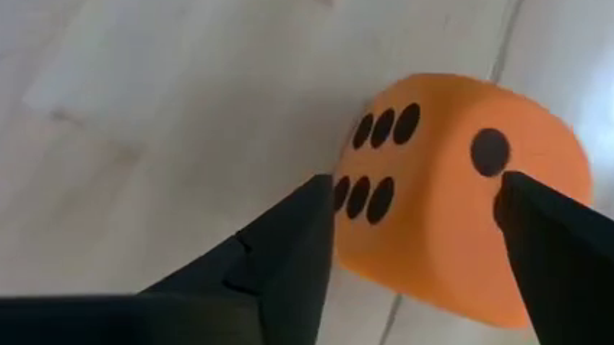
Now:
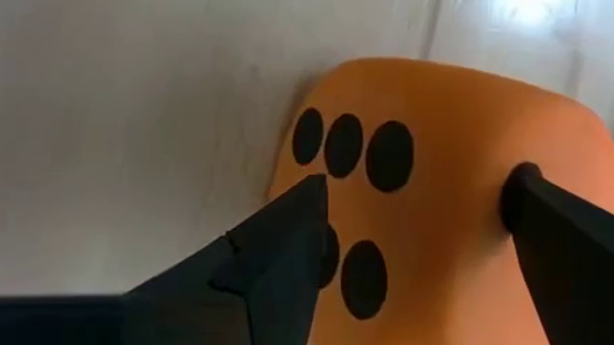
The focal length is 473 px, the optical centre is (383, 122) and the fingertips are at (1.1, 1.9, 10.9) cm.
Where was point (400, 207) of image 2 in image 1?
[407, 153]
